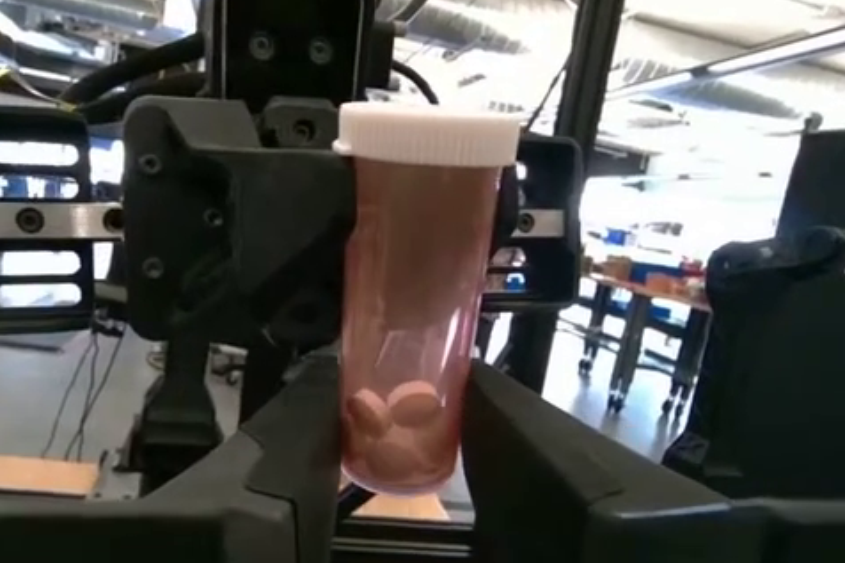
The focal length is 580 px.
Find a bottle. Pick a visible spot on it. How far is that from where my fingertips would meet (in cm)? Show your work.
Where the fingertips would meet: at (395, 391), depth ≈ 11.0 cm
Bottle: at (418, 304), depth ≈ 8.9 cm
Forward = object depth − fingertip depth = 8.9 − 11.0 = -2.1 cm
Right of the fingertips ≈ 0.2 cm
Down from the fingertips ≈ -1.7 cm
Distance = √(forward² + right² + down²) = √((-2.1)² + 0.2² + (-1.7)²) = 2.7 cm
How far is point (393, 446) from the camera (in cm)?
9.5
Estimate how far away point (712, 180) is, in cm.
456.2
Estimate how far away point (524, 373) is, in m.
0.606
